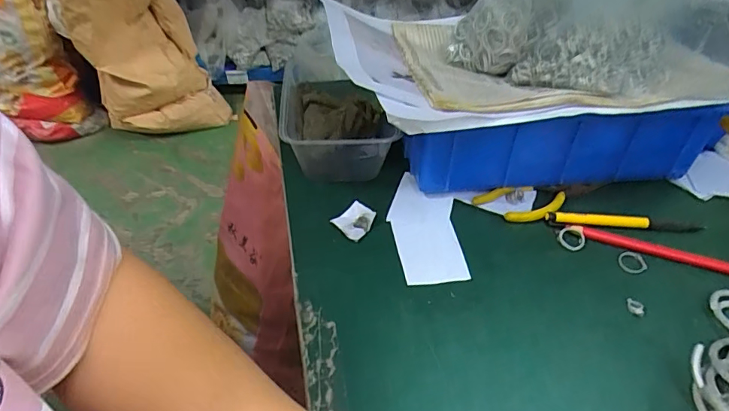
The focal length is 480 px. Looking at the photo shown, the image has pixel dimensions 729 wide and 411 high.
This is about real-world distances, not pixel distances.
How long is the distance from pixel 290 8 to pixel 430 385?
239.1 centimetres

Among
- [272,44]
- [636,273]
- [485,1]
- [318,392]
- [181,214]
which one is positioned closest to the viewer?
[318,392]

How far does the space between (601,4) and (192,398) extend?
40.9 centimetres

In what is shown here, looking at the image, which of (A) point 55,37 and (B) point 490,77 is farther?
(A) point 55,37

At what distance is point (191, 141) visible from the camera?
202.2 centimetres

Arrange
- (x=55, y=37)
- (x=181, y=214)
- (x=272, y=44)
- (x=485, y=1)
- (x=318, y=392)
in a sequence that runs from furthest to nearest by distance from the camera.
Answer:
(x=272, y=44) → (x=55, y=37) → (x=181, y=214) → (x=485, y=1) → (x=318, y=392)

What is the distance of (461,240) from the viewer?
1.349 feet

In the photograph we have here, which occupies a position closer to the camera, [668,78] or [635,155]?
[668,78]

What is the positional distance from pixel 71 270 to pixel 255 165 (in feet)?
1.469

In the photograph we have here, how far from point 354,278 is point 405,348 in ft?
0.228

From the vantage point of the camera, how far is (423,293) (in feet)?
1.216

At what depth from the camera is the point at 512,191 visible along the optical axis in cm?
44.9

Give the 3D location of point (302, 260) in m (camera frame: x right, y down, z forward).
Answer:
(-0.051, 0.046, 0.396)

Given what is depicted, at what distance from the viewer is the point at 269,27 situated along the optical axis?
2.389m

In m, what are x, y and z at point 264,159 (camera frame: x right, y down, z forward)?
(-0.131, -0.060, 0.627)

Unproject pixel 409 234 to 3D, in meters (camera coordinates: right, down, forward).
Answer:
(0.039, 0.025, 0.416)

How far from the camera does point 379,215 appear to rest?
42.7cm

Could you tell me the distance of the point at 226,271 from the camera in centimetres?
81.7

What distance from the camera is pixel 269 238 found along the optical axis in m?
0.687

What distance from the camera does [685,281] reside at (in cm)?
38.1

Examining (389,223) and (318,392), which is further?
(389,223)

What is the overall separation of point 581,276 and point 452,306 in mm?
114

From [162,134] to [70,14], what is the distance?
0.525 metres
